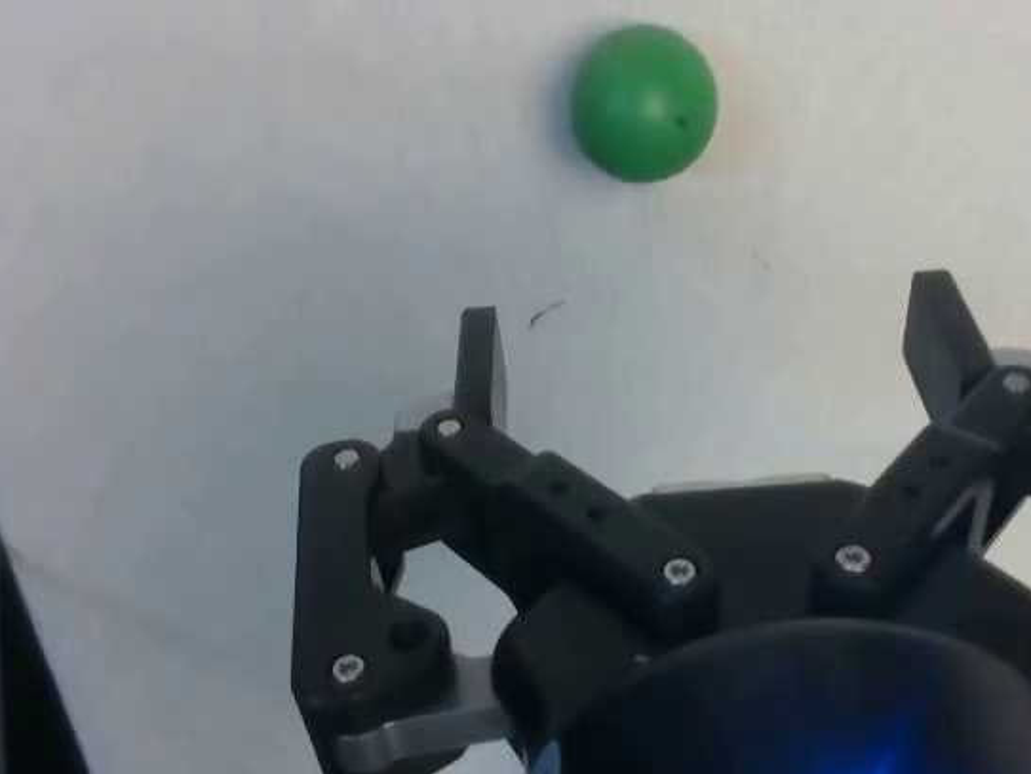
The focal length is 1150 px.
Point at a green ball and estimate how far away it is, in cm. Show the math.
Pixel: (641, 99)
Endpoints: (569, 102), (718, 102)
Size in pixels = 718 - 569 = 149 px
Actual size: about 4.3 cm
Distance from the camera = focal length * actual size / size in pixels = 1150 * 4.3 / 149 = 33.2 cm
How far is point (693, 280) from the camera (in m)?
0.403
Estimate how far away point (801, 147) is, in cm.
37.1
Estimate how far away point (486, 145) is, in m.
0.377
